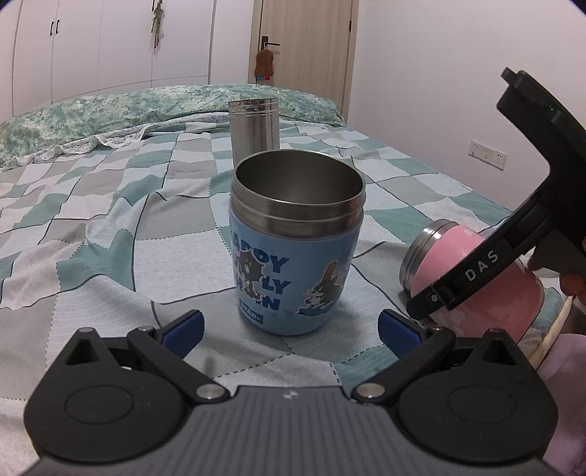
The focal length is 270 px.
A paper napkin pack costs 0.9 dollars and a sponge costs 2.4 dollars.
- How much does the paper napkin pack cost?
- The paper napkin pack costs 0.9 dollars.
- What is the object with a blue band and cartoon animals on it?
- It is a metal cup with a blue sleeve.
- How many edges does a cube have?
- Twelve edges
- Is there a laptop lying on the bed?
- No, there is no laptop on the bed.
- Identify the one closer to the camera: the blue cartoon cup seen at (297, 242) or the plain steel tumbler seen at (253, 128). Reply in plain English.
- Of the plain steel tumbler seen at (253, 128) and the blue cartoon cup seen at (297, 242), the one nearer the lens is the blue cartoon cup.
- Tell me which of point (369, 67) and the pink cup seen at (496, 299) sits nearer to the lens. Reply in plain English.
- In this photo, of point (369, 67) and the pink cup seen at (496, 299), the one closer to the camera is the pink cup seen at (496, 299).
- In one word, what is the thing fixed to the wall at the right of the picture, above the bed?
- Socket
- In terms of distance to the camera, which is greater: point (110, 238) or point (362, 113)? Reply in plain English.
- Depth comparison of point (110, 238) and point (362, 113): the farther is point (362, 113).
